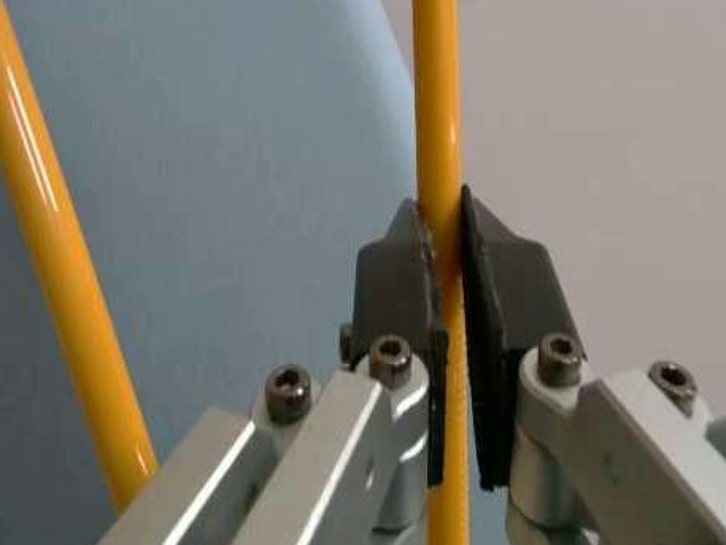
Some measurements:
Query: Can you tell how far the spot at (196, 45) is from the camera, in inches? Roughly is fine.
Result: about 21 in
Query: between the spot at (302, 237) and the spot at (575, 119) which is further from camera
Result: the spot at (575, 119)
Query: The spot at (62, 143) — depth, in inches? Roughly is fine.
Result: about 22 in
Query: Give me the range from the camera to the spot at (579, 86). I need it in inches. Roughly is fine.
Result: about 24 in
